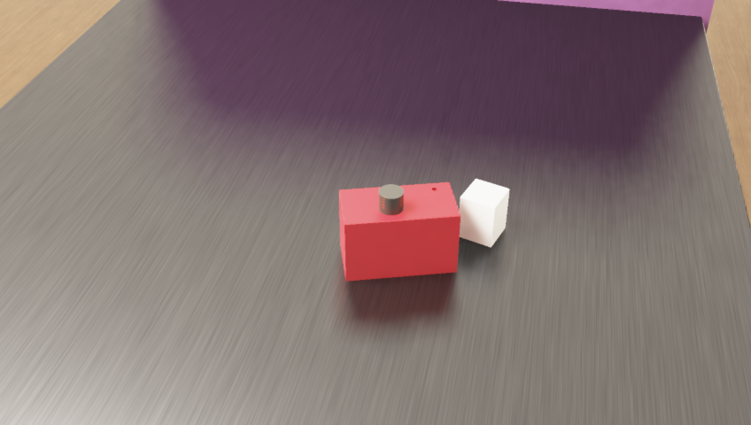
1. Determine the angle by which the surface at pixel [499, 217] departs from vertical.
0 degrees
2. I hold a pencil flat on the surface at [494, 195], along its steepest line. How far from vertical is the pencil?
90 degrees
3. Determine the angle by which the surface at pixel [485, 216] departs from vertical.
0 degrees
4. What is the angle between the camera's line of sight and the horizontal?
37 degrees
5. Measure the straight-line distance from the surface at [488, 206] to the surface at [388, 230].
0.10 m
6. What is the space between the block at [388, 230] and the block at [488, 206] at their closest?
0.01 m
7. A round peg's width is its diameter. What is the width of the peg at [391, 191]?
0.02 m
